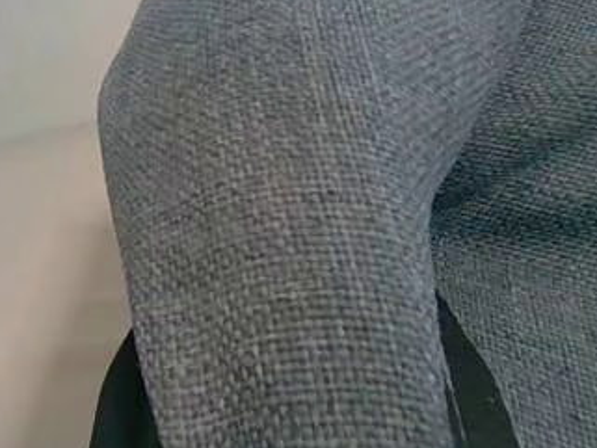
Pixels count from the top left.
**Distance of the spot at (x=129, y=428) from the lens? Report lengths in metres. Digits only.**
0.070

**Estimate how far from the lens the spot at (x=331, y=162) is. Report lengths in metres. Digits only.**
0.072

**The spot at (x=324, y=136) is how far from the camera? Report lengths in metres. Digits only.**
0.073

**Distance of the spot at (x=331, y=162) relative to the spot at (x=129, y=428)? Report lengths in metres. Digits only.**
0.031

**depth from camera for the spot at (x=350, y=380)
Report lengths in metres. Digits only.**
0.066

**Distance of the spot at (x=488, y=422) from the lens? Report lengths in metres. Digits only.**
0.075

